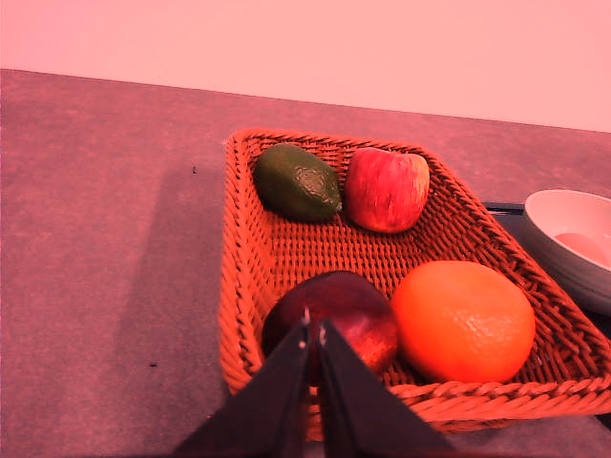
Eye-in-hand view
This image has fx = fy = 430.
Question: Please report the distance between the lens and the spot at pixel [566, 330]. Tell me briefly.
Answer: The spot at pixel [566, 330] has a depth from the camera of 23.8 centimetres.

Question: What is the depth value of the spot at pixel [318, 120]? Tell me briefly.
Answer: From the lens, the spot at pixel [318, 120] is about 65.2 centimetres away.

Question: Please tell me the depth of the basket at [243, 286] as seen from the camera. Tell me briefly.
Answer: From the viewpoint of this photo, the basket at [243, 286] is 21.4 centimetres away.

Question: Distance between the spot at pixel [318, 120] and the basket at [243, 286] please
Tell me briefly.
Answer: The Euclidean distance from the spot at pixel [318, 120] to the basket at [243, 286] measures 47.9 centimetres.

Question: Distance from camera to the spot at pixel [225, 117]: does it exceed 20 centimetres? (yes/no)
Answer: yes

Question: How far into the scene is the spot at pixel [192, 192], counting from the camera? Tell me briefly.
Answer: The spot at pixel [192, 192] is at a depth of 41.3 centimetres.

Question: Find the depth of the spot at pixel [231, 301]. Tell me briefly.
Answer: The depth of the spot at pixel [231, 301] is 20.4 centimetres.

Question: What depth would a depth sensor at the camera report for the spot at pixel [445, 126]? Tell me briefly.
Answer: The estimated depth of the spot at pixel [445, 126] from the camera is 72.3 centimetres.

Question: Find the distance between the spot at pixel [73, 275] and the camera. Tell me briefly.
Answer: The z-distance from the camera to the spot at pixel [73, 275] is 29.6 centimetres.

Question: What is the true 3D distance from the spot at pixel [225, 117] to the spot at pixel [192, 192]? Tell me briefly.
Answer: From the spot at pixel [225, 117] to the spot at pixel [192, 192] it is 21.9 centimetres.

